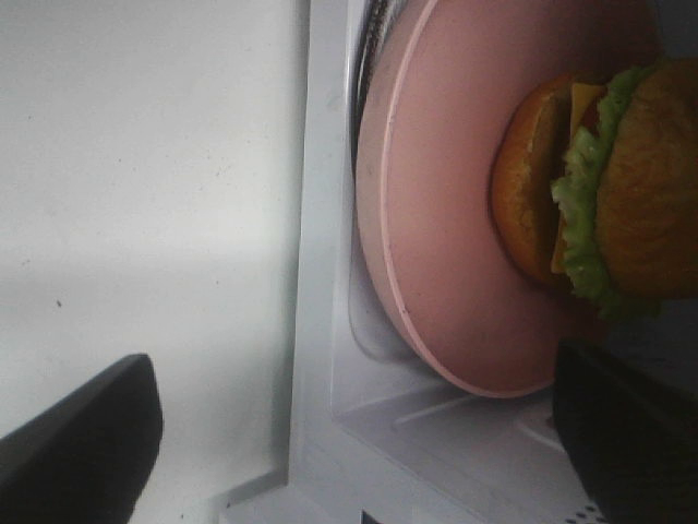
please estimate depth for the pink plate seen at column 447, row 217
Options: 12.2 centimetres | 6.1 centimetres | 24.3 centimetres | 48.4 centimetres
24.3 centimetres
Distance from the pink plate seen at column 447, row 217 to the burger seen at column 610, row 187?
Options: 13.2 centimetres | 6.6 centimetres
6.6 centimetres
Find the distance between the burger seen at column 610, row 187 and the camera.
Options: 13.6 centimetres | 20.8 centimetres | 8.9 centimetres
20.8 centimetres
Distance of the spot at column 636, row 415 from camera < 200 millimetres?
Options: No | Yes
Yes
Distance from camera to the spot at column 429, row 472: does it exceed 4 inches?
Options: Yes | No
Yes
